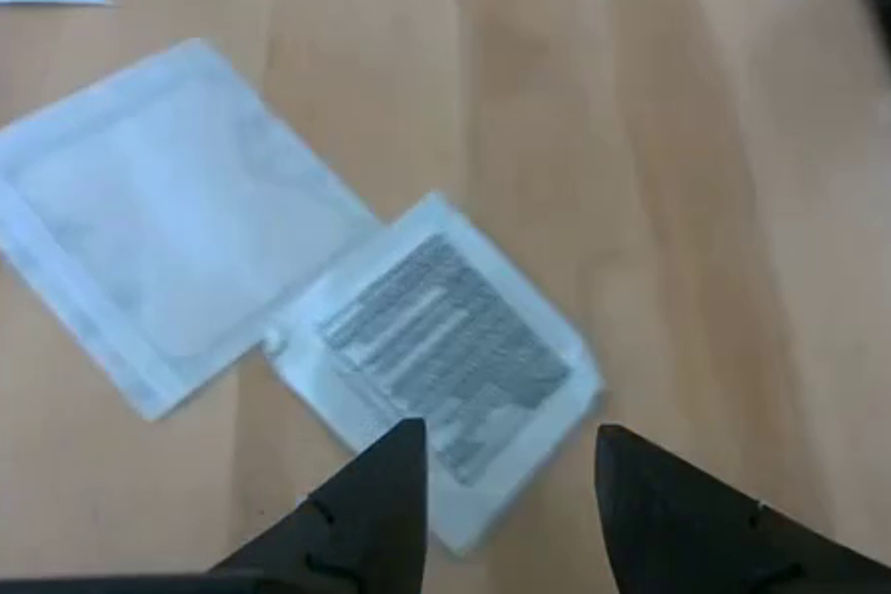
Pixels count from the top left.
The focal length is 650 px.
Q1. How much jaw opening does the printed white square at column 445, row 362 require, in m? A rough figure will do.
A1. 0.06 m

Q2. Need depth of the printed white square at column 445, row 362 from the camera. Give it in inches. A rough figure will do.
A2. 5 in

